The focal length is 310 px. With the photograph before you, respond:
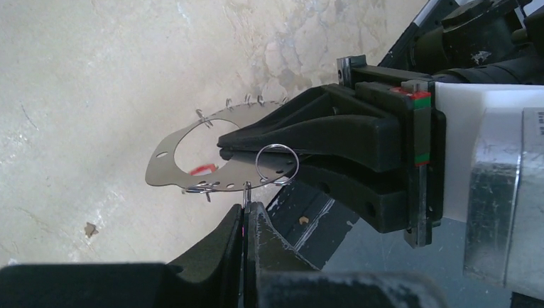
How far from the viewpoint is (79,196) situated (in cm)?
33.1

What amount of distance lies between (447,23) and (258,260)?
406 millimetres

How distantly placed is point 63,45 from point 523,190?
40.0 cm

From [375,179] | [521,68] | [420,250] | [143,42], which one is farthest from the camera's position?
[420,250]

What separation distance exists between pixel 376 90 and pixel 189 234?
300 millimetres

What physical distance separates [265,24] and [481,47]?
0.24m

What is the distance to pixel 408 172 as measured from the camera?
128 mm

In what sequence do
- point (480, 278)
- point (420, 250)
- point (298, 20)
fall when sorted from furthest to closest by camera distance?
point (420, 250), point (298, 20), point (480, 278)

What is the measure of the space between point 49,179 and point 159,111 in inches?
5.44

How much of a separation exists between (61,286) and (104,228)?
35.7cm

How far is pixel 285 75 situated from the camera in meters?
0.40

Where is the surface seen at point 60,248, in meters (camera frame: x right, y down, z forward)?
(-0.232, 0.104, 0.327)

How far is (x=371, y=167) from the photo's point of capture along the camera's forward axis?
5.17 inches

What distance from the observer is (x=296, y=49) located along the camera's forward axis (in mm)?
401

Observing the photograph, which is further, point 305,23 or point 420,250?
point 420,250

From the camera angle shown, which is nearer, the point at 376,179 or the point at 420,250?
the point at 376,179

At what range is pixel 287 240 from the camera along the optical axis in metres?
0.40

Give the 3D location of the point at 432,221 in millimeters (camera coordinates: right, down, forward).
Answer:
(73, 31, 140)

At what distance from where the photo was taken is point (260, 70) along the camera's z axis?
388mm

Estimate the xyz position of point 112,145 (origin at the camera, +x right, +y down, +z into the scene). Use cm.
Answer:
(-18.0, -1.0, 34.0)

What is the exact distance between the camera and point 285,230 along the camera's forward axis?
401 mm

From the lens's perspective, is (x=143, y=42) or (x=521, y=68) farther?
(x=143, y=42)

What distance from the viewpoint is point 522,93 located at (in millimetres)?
99
